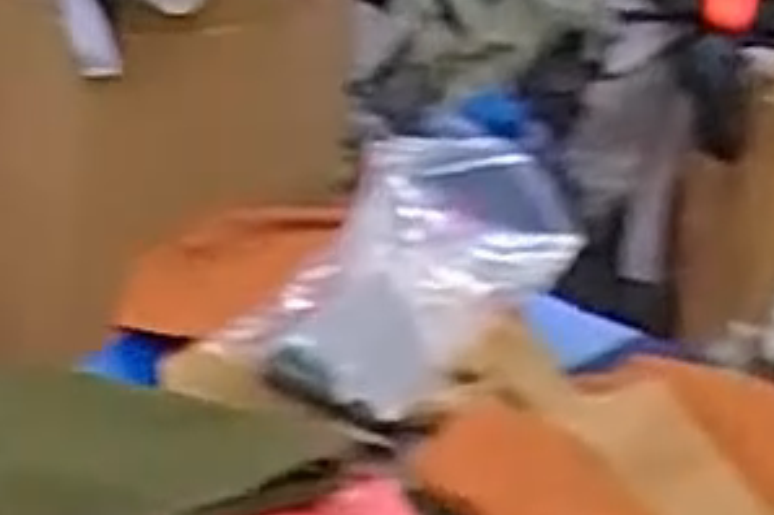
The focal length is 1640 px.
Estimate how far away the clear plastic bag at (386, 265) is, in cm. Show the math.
Edge pixels: (513, 145), (317, 402)
True size ≈ 24.4 cm
Size in pixels = sqrt((513 - 317)^2 + (402 - 145)^2) = 323 px
Distance = focal length * true size / size in pixels = 1640 * 24.4 / 323 = 123.9 cm
